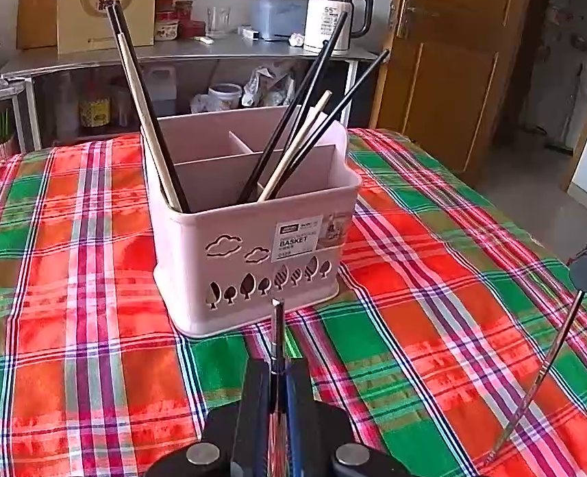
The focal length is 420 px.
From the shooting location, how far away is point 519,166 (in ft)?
9.176

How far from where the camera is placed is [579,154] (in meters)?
2.446

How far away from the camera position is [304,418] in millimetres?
88

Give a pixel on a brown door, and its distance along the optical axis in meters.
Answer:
(464,9), 1.359 meters

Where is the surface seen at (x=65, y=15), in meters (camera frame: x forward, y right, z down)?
(1.000, -0.673, -0.682)

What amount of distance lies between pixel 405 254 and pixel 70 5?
1198 mm

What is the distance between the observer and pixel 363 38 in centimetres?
144.4

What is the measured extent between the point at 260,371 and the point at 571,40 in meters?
4.190

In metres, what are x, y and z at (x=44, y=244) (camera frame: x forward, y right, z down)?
(0.373, -0.251, 0.003)

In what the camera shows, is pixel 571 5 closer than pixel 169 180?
No

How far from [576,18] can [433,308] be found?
13.066 ft

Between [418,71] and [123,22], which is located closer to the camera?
[123,22]

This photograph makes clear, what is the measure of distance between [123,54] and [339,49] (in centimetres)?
118.1

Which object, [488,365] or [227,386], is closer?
[227,386]

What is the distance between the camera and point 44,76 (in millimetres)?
1145

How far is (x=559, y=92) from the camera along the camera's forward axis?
10.366 feet

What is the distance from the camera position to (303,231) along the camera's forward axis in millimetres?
308

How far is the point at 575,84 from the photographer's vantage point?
3179 mm

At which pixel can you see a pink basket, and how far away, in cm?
[258,255], 30.0 cm
